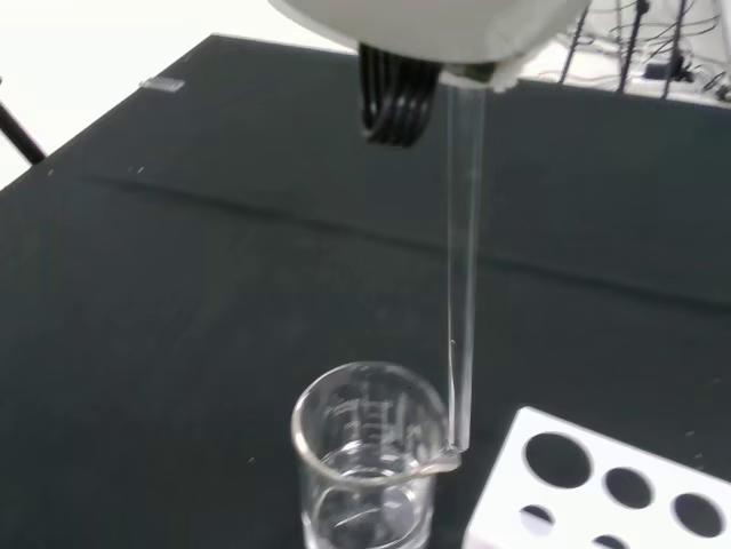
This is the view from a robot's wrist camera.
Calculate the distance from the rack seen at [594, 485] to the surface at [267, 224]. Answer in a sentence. My estimate is 36.6 cm.
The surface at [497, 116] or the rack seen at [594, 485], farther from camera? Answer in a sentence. The surface at [497, 116] lies farther out.
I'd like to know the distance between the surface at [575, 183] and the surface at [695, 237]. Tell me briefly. Close to 11.3 cm.
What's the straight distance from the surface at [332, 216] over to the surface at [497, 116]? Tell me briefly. Looks like 24.8 cm.
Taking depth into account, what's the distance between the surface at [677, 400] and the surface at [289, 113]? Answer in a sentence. I get 47.5 cm.
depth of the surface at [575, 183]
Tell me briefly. Close to 64.2 cm.
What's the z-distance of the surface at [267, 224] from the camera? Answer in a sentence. I'd estimate 59.0 cm.
